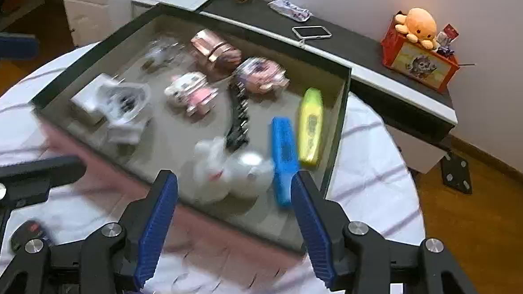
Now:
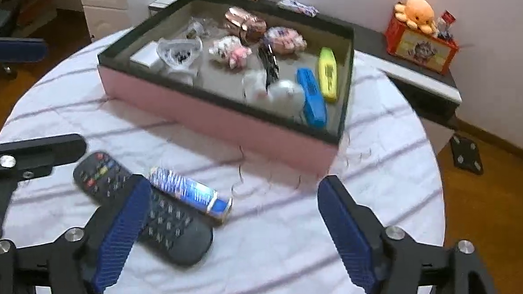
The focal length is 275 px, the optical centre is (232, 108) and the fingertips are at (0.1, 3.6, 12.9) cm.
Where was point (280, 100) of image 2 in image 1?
[239, 180]
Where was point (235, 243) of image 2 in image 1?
out of view
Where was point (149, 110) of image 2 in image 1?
[89, 170]
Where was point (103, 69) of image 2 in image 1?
[38, 116]
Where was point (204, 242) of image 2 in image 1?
out of view
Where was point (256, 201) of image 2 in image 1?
out of view
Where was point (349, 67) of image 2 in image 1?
[340, 114]
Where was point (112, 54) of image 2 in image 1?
[48, 99]
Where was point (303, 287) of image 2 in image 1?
out of view
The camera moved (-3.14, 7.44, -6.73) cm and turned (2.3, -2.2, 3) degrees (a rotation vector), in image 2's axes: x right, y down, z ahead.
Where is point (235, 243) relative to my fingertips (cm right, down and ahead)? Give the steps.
In image 1: out of view, so can't triangulate
Depth by eye ≈ 20.7 cm
Right of the camera ≈ 0.2 cm
Down from the camera ≈ 11.1 cm
From the fingertips = (right, down, depth) - fingertips = (0.2, 11.1, 20.7) - (0.1, 3.6, 12.9) = (0.1, 7.5, 7.8) cm
Would the fingertips close on that exact spot? no
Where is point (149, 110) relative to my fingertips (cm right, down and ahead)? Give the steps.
In image 1: (89, 170)
Lens distortion: too large to triangulate
Depth by eye ≈ 30.6 cm
Right of the camera ≈ -9.6 cm
Down from the camera ≈ 0.2 cm
From the fingertips = (right, down, depth) - fingertips = (-9.6, 0.2, 30.6) - (0.1, 3.6, 12.9) = (-9.7, -3.4, 17.7) cm
Would the fingertips close on that exact spot? no
